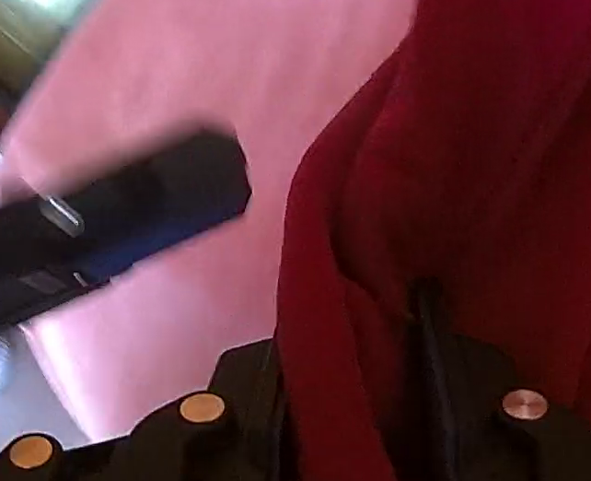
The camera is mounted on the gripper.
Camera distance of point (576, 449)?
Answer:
2.7 in
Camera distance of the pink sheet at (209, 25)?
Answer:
17.9 in
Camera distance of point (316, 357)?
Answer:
3.7 in
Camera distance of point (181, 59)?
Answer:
18.1 in
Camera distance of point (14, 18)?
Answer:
105.6 in
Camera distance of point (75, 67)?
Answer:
26.1 in
